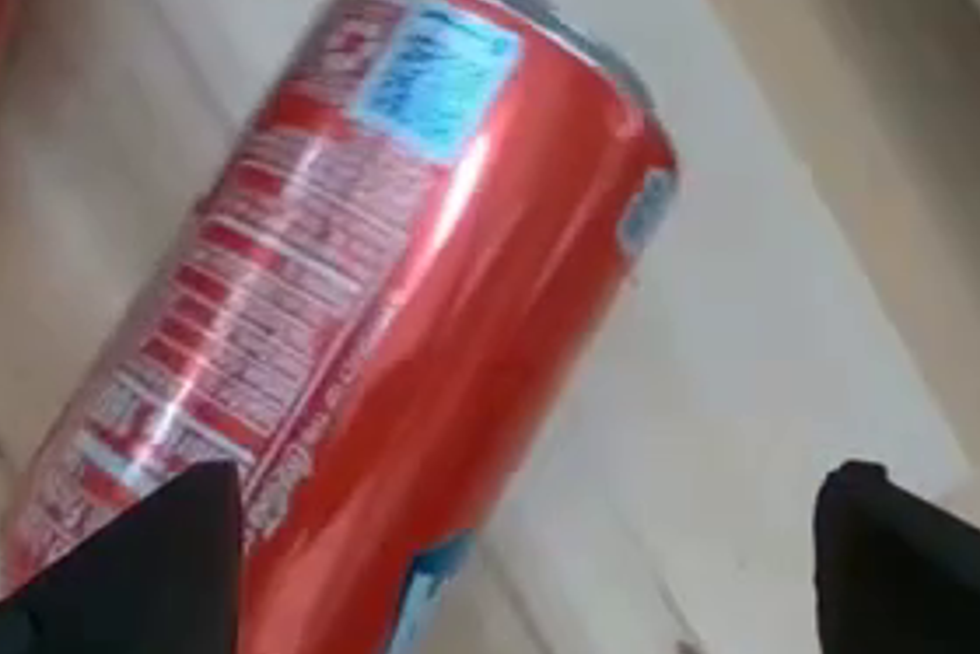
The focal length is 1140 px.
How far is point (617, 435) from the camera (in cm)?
22.2
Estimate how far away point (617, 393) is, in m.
0.222
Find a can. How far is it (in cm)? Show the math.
Location: (362, 320)
Endpoints: (169, 263), (504, 478)
Size in the image = √((504 − 169)² + (478 − 263)²) = 398 px
Real size ≈ 5.5 cm
Depth = focal length × real size ÷ size in the image = 1140 × 5.5 ÷ 398 = 15.8 cm
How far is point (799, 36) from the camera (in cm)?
23.2
